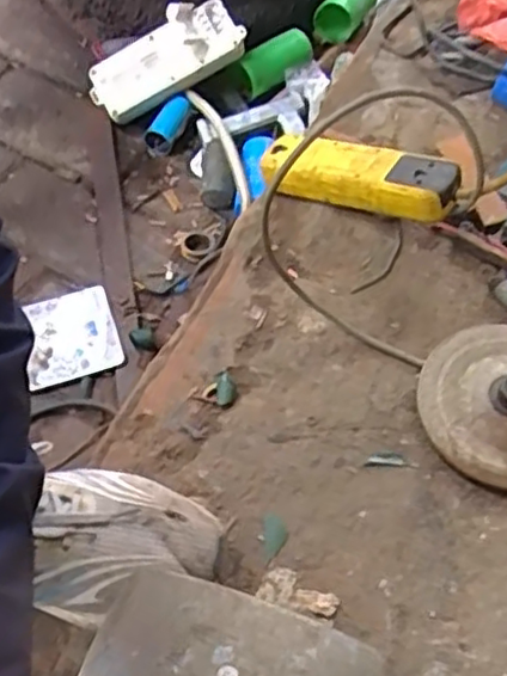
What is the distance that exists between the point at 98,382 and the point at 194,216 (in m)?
0.259

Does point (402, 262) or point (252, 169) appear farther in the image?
point (252, 169)

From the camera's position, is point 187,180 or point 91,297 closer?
point 91,297

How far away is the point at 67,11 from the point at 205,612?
1.043 meters

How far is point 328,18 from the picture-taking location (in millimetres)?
1121

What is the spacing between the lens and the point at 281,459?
1.994 feet

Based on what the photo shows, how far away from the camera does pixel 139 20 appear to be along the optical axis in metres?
1.073

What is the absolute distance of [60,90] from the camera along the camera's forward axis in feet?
3.597

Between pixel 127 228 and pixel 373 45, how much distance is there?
1.192 feet

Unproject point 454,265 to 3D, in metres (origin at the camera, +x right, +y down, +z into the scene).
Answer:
(0.188, -0.067, 0.710)

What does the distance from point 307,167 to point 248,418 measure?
255 millimetres

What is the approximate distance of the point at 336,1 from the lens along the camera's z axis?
1095mm

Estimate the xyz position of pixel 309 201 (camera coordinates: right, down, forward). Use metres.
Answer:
(0.054, -0.133, 0.748)

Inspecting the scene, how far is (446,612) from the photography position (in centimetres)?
54.1

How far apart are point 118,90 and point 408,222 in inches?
19.44

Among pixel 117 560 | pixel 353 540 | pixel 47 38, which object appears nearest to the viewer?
pixel 117 560

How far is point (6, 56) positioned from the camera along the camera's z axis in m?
1.147

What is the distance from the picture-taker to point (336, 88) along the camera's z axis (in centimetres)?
93.9

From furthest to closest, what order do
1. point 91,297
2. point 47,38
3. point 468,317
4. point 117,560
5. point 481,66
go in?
point 47,38 > point 91,297 > point 481,66 > point 468,317 > point 117,560

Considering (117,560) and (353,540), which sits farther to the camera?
(353,540)

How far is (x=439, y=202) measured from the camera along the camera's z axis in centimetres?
66.0

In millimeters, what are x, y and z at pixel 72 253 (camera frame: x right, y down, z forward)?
(-217, -101, 936)

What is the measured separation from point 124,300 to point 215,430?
30.0 centimetres
